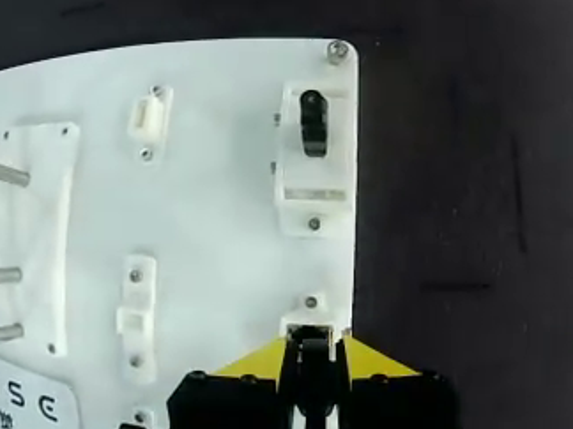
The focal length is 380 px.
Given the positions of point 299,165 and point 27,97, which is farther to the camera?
point 27,97

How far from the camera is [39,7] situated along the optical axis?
19.6 cm

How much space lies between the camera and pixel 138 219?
0.16 m

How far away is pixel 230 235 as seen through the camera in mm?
157

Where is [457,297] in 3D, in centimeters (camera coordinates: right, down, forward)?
(7.6, 3.8, 15.4)

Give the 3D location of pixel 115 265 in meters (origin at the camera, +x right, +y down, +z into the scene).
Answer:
(-0.080, 0.024, 0.161)

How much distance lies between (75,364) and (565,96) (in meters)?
0.30

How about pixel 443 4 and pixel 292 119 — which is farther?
pixel 443 4

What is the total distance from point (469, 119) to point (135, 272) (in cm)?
17.3

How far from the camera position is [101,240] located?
0.534ft

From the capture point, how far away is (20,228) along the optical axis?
16.3cm

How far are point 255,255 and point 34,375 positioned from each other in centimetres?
14.7

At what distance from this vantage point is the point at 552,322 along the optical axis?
5.82 inches

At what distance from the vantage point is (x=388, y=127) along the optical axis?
16.5cm

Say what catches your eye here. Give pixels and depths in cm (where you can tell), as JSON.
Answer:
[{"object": "small white socket mount", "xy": [312, 320]}, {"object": "flat white plastic board", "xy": [229, 219], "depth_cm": 15.8}]

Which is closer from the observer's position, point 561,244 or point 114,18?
point 561,244

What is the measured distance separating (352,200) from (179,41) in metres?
0.12

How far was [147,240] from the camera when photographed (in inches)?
6.33
